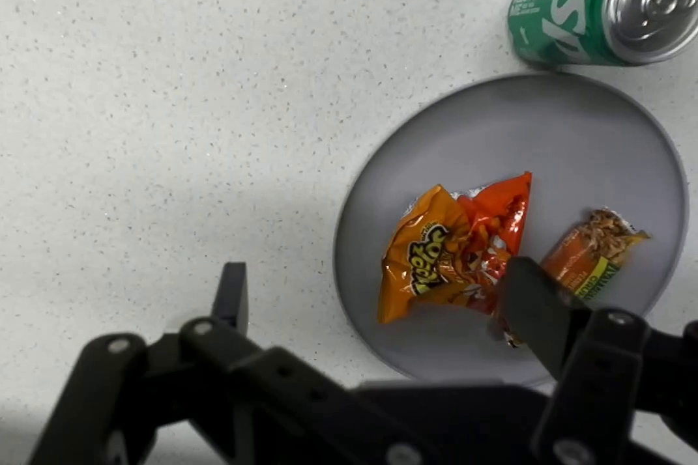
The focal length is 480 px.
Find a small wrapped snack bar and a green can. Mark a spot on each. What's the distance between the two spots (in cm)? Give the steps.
Small wrapped snack bar: at (581, 263), depth ≈ 36.0 cm
Green can: at (562, 28), depth ≈ 26.3 cm
Difference across the image ≈ 15.3 cm
Depth difference = 36.0 − 26.3 = 9.7 cm
Straight-line distance = √(difference across the image² + depth difference²) = √(15.3² + 9.7²) = 18.1 cm
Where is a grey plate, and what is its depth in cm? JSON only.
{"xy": [568, 127], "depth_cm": 34.0}
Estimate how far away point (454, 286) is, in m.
0.34
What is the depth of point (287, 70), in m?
0.33
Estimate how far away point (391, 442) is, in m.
0.07
